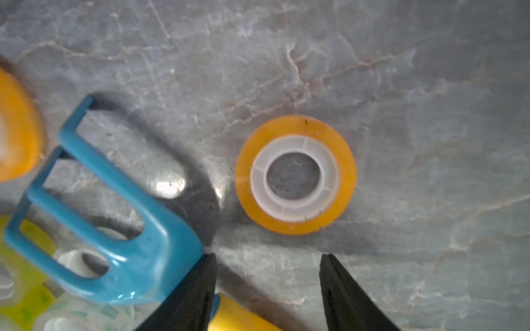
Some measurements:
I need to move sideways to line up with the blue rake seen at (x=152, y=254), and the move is 5 centimeters left.
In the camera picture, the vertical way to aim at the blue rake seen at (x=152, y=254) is up.
